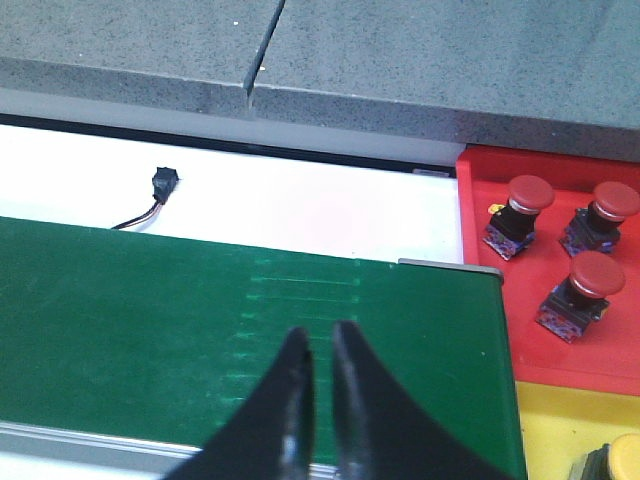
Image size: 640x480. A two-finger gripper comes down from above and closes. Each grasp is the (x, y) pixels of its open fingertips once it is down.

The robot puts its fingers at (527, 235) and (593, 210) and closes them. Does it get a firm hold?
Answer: No

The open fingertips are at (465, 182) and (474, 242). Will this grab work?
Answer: No

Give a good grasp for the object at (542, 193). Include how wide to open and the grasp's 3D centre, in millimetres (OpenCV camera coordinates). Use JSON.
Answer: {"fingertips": [[486, 198], [550, 235]], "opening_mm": 62, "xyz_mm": [175, -11, 431]}

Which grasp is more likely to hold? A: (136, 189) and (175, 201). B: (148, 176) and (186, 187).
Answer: B

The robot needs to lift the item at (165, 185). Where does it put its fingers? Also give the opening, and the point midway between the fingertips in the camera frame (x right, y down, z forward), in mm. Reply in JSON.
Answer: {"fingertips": [[140, 178], [192, 188]], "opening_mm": 56, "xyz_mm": [-154, -46, 504]}

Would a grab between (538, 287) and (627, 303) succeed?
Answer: Yes

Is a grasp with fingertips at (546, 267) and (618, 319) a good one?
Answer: Yes

